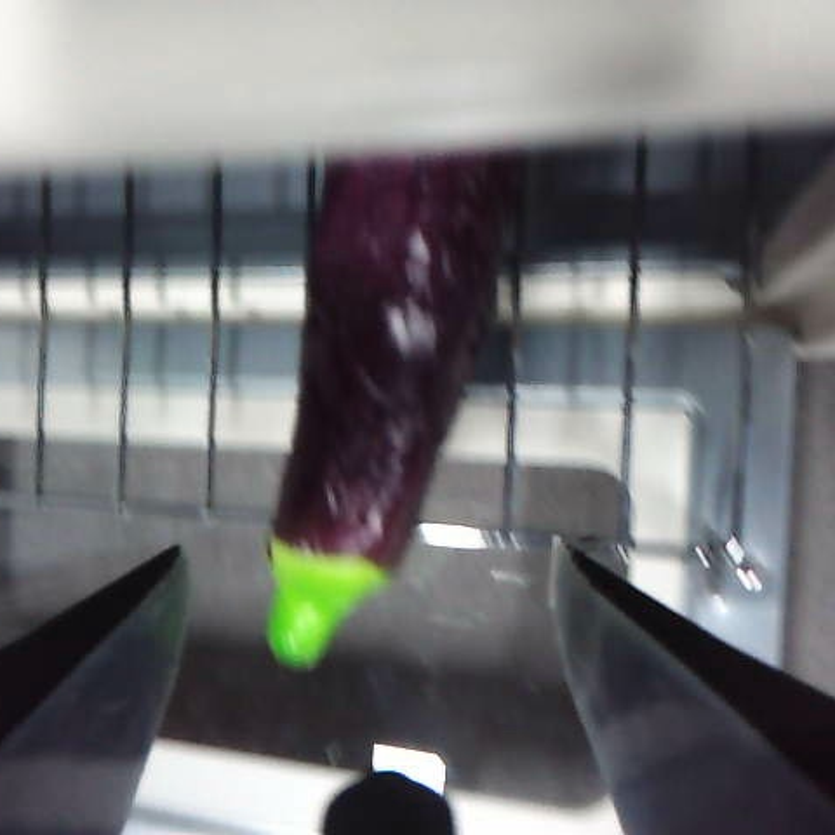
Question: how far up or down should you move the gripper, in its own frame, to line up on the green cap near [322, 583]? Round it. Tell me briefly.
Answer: It's 2 centimeters down.

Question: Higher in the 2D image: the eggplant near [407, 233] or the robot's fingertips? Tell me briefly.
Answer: The eggplant near [407, 233] is higher in the 2D image.

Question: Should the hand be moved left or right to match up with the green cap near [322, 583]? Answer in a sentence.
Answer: The green cap near [322, 583] is positioned to the gripper's left.

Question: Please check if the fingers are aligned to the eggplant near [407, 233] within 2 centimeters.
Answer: no

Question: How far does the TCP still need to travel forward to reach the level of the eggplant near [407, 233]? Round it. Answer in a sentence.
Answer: Looking down the gripper's axis, the fingertips are behind the eggplant near [407, 233] by 5 centimeters.

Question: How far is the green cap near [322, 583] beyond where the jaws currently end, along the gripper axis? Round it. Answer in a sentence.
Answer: Depth-wise, along the approach, the green cap near [322, 583] lies in front of the fingers by 3 centimeters.

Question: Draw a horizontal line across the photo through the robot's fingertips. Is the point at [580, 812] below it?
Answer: Yes.

